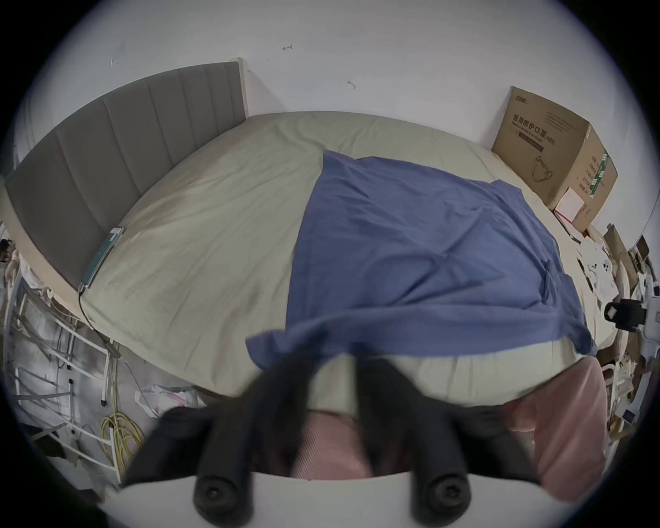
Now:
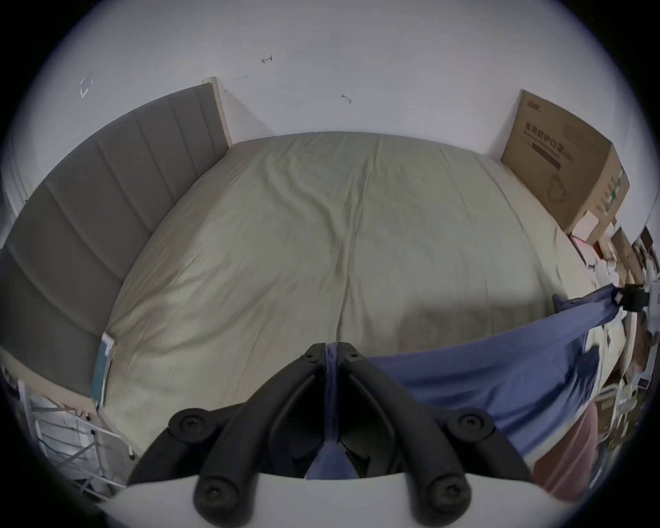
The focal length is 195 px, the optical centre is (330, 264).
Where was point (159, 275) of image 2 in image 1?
[179, 183]
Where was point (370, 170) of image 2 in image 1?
[364, 132]
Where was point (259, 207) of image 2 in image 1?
[271, 145]
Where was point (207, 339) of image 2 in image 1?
[214, 207]
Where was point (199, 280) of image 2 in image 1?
[215, 180]
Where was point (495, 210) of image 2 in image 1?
[472, 169]
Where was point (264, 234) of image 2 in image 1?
[273, 156]
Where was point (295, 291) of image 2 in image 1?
[292, 180]
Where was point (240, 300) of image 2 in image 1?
[248, 186]
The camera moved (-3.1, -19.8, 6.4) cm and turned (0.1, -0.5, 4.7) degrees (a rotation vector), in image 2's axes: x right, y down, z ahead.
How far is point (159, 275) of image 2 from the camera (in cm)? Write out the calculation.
Same point in image 1: (179, 183)
Lens distortion: too large to triangulate
Depth: about 31.5 cm
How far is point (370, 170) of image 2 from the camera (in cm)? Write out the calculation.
Same point in image 1: (364, 132)
Lens distortion: too large to triangulate
Depth: about 51.7 cm
